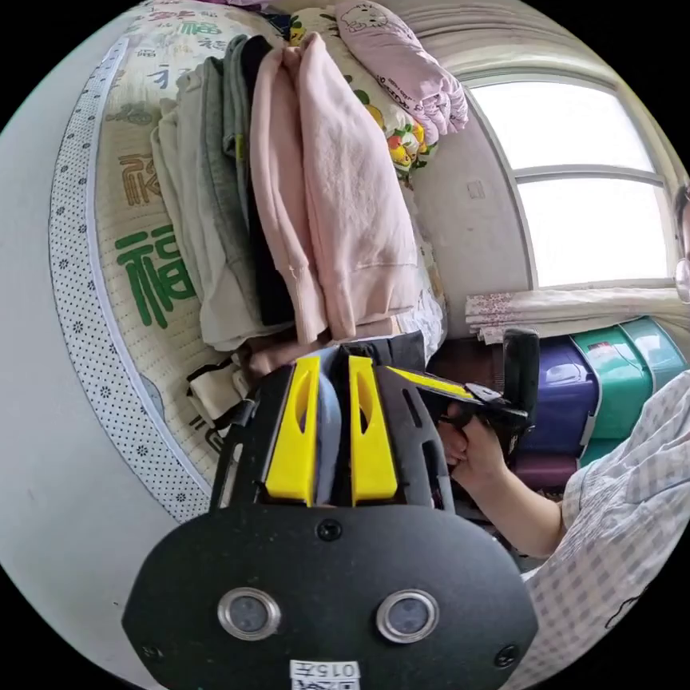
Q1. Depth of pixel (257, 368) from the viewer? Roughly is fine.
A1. The z-distance from the camera to pixel (257, 368) is 206 mm.

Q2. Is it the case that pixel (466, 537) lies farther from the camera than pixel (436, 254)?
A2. Nope.

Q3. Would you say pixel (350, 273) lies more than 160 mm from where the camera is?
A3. Yep.

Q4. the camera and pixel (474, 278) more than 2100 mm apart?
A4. Nope.

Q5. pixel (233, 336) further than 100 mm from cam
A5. Yep.

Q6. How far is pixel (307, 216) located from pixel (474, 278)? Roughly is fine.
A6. The vector from pixel (307, 216) to pixel (474, 278) has a length of 1231 mm.

